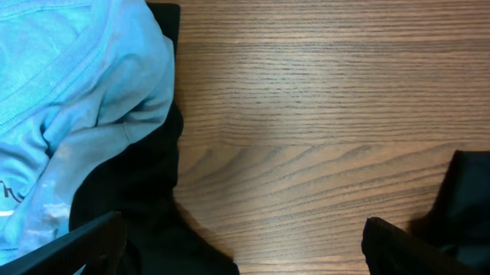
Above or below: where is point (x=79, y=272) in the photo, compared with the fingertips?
In the photo, point (x=79, y=272) is below the fingertips.
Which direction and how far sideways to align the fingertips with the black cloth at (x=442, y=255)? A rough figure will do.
Just about 0.05 m right.
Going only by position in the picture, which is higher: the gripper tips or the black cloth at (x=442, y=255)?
In the picture, the gripper tips appear higher than the black cloth at (x=442, y=255).
